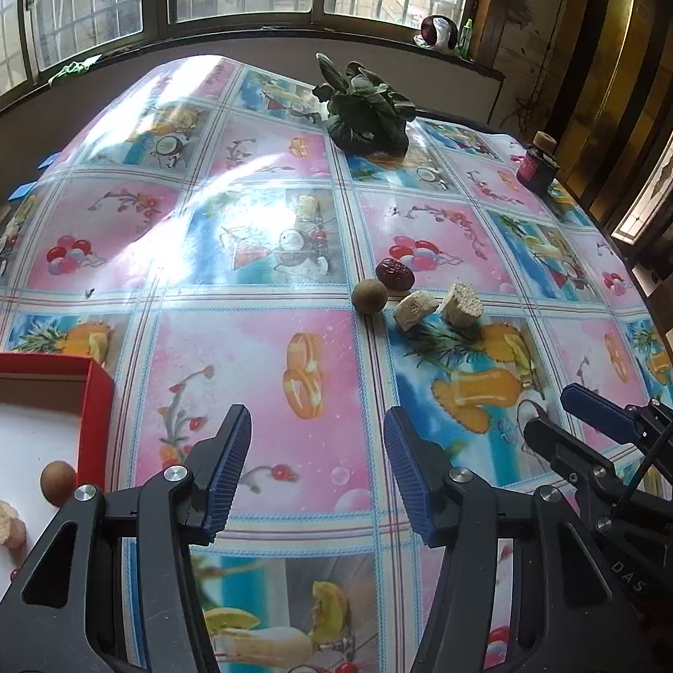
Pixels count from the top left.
Which way does the brown round fruit at pixel column 369, row 295 slide in the picture if it's pulled toward the dark jar, right or left?
Options: left | right

right

If this picture were projected onto a screen, which side would the dark jar be on for the audience in front: left or right?
Options: left | right

right

With pixel rows counted downward from the top edge, which has the smaller row number, the dark red date or the dark jar?
Options: the dark jar | the dark red date

the dark jar

First claim: the dark red date is nearer the camera than the dark jar. Second claim: the dark jar is nearer the camera than the dark red date. Which is true, the first claim or the second claim?
Options: the first claim | the second claim

the first claim

